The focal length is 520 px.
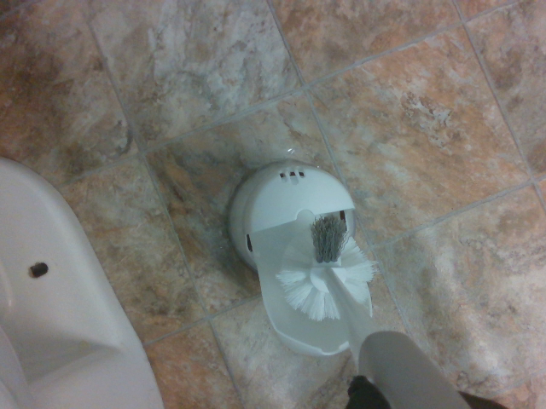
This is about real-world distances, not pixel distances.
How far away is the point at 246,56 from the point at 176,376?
0.369 m

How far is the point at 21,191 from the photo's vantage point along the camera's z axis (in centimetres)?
56.2

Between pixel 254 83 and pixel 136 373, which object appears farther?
pixel 254 83

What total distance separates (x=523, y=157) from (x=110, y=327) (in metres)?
0.498

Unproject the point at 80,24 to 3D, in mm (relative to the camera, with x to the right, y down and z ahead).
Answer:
(-219, -199, 590)

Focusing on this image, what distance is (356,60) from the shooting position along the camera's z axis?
0.598 metres

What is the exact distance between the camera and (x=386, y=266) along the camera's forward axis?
1.923ft

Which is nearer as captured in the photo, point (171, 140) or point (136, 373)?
point (136, 373)

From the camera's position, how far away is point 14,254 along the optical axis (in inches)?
22.00

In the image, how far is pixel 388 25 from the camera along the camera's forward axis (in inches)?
23.67

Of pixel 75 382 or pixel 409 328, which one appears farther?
pixel 409 328

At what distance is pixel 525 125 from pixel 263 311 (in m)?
0.368

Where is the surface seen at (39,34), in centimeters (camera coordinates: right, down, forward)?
(-26.4, -18.6, 58.8)

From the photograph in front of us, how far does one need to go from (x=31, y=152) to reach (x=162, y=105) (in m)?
0.154

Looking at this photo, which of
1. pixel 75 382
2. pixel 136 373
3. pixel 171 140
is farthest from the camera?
pixel 171 140

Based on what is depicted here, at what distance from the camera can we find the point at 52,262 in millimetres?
558

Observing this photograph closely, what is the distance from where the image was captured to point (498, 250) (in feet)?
1.935

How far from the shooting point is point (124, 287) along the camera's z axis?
0.579 m

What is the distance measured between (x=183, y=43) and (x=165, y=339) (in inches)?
13.20

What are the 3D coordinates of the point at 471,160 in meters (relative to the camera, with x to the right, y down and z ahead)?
(0.225, -0.045, 0.595)

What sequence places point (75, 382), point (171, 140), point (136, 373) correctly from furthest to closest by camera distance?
point (171, 140)
point (136, 373)
point (75, 382)

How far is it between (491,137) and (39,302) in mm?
532

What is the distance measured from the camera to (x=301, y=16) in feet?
1.966
